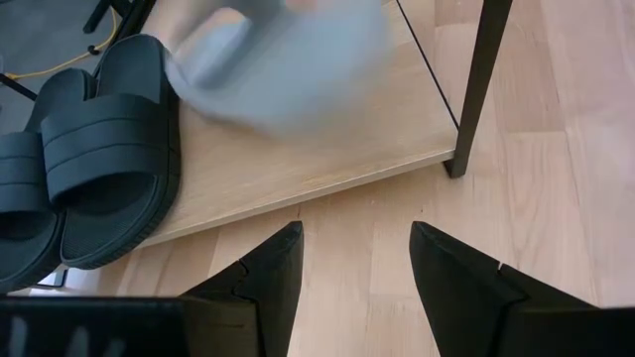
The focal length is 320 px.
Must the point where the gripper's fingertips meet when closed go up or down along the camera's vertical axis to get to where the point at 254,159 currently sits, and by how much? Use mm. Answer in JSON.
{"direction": "up", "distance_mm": 38}

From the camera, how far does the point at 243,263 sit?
73 millimetres

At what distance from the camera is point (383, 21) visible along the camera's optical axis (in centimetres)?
29.9

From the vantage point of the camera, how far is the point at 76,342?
0.04 metres

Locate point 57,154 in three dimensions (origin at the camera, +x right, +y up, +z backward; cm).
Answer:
(-20.2, 2.1, -24.4)

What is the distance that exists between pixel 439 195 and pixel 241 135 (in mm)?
177

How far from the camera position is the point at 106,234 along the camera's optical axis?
0.782 feet

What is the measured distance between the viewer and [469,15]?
332 mm

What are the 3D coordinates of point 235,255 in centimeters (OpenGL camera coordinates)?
(-7.5, -6.6, -28.4)

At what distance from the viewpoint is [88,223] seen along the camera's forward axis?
24.7 cm

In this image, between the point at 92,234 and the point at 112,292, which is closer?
the point at 92,234

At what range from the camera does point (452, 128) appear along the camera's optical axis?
0.764 ft

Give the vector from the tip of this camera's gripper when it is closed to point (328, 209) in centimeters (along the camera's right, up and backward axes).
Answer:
(-0.3, -0.6, -17.0)

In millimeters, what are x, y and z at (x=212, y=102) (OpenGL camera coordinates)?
(-91, 66, -270)

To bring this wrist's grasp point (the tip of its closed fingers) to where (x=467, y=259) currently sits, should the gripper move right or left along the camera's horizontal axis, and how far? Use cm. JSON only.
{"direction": "right", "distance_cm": 2.5}

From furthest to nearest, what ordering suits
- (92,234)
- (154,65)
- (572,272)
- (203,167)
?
1. (154,65)
2. (203,167)
3. (92,234)
4. (572,272)

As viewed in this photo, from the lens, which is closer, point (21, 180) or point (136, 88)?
point (21, 180)

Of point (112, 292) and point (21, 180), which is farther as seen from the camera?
point (112, 292)

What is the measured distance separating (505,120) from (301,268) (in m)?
0.25

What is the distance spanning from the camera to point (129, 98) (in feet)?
0.86

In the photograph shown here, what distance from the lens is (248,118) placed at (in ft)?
0.87

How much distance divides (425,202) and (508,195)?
2.40 inches

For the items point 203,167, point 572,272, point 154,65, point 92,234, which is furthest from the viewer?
point 154,65

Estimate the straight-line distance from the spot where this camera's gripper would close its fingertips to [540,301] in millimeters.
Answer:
60

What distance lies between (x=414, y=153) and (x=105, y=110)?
24.4 centimetres

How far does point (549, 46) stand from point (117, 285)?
46.1 centimetres

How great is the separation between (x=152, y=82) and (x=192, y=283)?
19.4 cm
